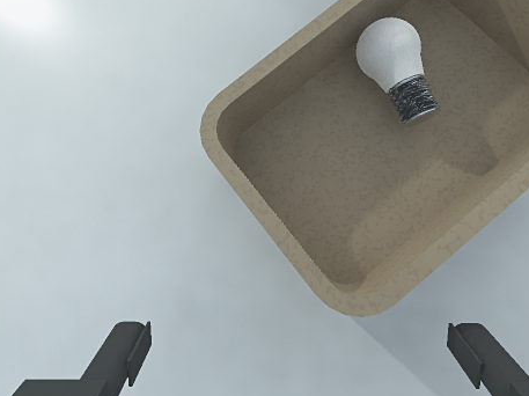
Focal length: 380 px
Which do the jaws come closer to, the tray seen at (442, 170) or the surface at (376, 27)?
tray seen at (442, 170)
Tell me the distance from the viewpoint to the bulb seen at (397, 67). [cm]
15.8
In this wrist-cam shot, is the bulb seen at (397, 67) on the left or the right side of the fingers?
right
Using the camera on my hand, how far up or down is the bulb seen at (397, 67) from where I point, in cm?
up: 9.6
